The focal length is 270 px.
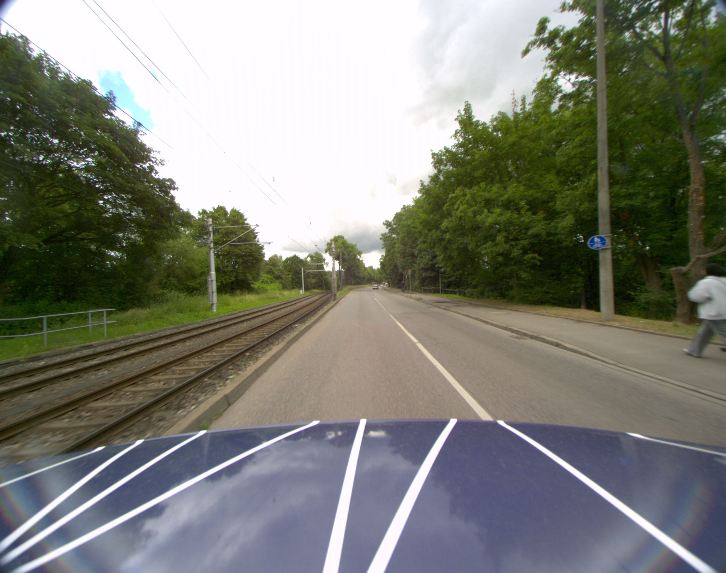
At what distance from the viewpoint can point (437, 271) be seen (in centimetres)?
3439

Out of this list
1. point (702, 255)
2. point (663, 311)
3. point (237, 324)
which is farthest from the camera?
point (237, 324)

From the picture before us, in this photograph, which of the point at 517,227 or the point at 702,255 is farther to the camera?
the point at 517,227

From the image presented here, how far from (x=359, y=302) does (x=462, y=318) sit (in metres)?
13.0

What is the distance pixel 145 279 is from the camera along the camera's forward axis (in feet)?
63.3

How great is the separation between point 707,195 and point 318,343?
14.3 metres

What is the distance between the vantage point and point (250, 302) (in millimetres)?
29606

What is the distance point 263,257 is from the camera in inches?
1474

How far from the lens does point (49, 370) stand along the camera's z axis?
6.85 meters

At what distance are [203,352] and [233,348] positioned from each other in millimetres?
1009

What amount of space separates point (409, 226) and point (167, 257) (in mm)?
30790

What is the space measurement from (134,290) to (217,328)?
807 cm

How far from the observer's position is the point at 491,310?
14592 mm

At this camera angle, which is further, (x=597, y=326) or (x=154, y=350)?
(x=154, y=350)

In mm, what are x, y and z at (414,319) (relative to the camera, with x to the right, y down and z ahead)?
(2610, 1633, 13301)

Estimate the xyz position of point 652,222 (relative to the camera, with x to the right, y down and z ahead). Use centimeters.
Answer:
(1153, -253, 1054)

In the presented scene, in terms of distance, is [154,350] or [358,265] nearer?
[154,350]

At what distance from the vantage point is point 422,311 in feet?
56.8

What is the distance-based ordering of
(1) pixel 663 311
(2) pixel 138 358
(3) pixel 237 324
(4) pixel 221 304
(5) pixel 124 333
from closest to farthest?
1. (2) pixel 138 358
2. (1) pixel 663 311
3. (5) pixel 124 333
4. (3) pixel 237 324
5. (4) pixel 221 304

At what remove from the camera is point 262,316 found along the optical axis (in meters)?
19.0

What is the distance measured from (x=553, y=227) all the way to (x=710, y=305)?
10.3 metres

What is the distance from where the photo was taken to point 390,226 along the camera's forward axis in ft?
210

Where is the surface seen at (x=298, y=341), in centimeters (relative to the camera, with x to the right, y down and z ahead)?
(-184, 158, 764)
